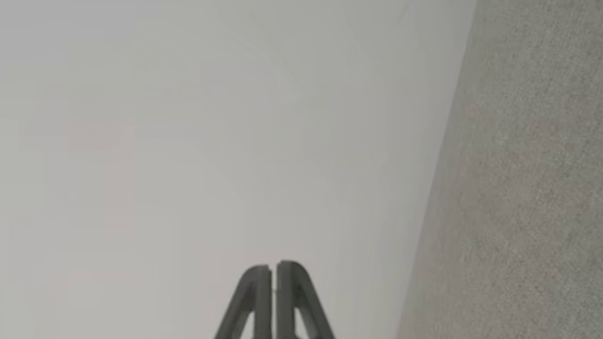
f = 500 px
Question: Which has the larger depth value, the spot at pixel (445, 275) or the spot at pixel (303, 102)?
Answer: the spot at pixel (303, 102)

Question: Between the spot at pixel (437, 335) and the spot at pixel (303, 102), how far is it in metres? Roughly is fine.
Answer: about 0.27 meters

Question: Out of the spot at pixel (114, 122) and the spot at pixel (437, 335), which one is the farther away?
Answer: the spot at pixel (114, 122)

